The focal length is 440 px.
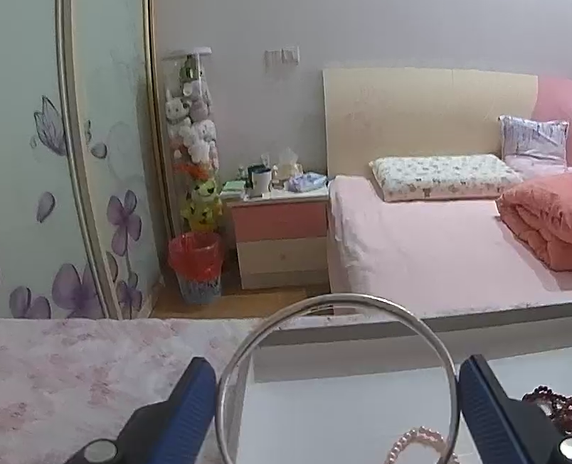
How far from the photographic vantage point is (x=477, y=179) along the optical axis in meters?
1.77

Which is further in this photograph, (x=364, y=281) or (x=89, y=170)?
(x=89, y=170)

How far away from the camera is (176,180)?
2214mm

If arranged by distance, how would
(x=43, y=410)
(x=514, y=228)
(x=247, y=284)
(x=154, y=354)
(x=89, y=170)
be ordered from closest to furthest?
(x=43, y=410) < (x=154, y=354) < (x=514, y=228) < (x=89, y=170) < (x=247, y=284)

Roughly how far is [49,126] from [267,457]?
136.2 cm

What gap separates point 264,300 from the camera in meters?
2.04

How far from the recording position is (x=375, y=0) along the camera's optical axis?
6.588 feet

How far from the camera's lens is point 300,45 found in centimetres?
209.9

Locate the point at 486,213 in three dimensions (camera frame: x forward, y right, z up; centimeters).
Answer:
(161.3, 79.6, 8.1)

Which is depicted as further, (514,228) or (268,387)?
(514,228)

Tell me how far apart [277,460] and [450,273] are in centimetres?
102.9

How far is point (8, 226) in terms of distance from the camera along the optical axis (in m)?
1.05

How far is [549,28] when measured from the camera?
6.475ft

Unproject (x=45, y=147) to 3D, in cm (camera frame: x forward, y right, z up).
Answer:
(124.2, -78.2, 27.8)

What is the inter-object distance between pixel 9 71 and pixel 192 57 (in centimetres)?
109.1

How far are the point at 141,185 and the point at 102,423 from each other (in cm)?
185.5

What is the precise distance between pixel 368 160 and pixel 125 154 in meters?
1.19

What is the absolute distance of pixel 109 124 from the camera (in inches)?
66.42

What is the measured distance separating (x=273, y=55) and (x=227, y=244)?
0.99 m

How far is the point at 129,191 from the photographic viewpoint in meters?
1.88

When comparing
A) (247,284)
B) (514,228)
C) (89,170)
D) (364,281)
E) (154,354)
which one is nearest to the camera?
(154,354)

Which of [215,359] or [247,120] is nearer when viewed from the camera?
[215,359]

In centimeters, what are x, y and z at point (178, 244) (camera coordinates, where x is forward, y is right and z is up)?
(205.4, -51.4, -5.7)
